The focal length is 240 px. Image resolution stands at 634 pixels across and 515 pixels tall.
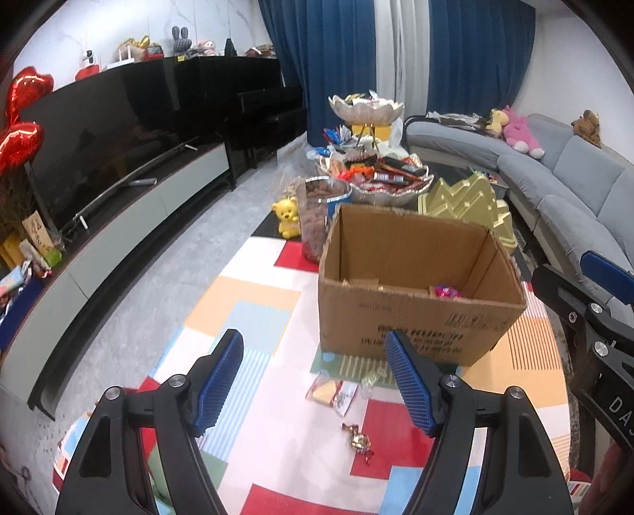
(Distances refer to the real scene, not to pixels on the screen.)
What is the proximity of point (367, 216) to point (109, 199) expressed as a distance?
142.6 cm

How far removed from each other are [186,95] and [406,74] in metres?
2.04

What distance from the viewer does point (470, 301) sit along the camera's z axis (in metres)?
0.20

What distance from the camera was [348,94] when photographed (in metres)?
2.00

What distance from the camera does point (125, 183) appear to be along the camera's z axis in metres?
1.04

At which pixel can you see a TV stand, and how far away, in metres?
(119, 222), 0.850 metres

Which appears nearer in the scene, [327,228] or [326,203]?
[326,203]

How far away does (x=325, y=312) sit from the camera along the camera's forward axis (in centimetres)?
25.7

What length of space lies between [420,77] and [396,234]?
2533mm

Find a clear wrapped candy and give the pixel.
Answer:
[371, 381]

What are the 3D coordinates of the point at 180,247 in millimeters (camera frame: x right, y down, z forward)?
(-767, -125, 1247)

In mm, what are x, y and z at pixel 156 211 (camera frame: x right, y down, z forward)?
(-837, -307, 1071)

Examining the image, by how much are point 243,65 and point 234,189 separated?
3.894 feet

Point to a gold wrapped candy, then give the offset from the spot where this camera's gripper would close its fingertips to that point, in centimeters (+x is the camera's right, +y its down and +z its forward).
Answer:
(359, 440), offset (5.2, 16.0, 9.4)

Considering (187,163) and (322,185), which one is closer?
(322,185)

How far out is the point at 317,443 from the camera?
0.782 ft

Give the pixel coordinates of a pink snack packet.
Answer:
[448,292]

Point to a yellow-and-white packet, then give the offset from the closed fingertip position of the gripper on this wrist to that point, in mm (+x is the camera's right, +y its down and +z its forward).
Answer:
(332, 393), offset (23, 121, 146)

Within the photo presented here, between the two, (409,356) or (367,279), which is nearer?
(409,356)

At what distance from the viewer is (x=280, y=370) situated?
0.31 meters

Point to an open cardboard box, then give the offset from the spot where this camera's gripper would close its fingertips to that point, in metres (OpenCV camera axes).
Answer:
(420, 313), offset (0.105, 0.009, 0.091)

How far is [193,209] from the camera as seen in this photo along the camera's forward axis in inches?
61.58

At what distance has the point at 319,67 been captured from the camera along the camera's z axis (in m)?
1.85
